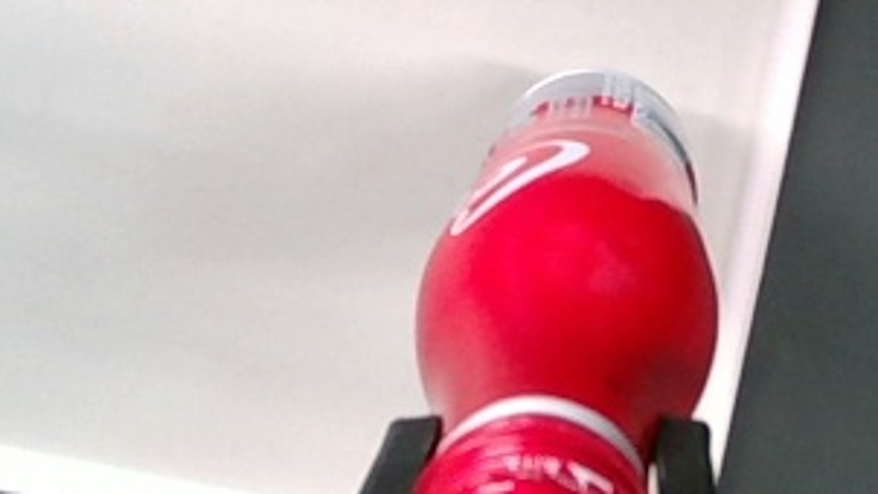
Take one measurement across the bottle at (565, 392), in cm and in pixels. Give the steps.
Physical size: about 4.1 cm
Edge pixels: (422, 380), (694, 404)
Apparent size = sqrt((694 - 422)^2 + (404 - 380)^2) = 273 px
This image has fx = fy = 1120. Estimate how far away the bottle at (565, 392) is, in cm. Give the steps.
Distance = focal length * physical size / apparent size = 1120 * 4.1 / 273 = 16.8 cm
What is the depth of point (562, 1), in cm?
35.1
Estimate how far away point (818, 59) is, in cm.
35.3
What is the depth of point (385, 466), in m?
0.14
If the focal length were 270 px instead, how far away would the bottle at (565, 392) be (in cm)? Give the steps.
Distance = focal length * physical size / apparent size = 270 * 4.1 / 273 = 4.1 cm
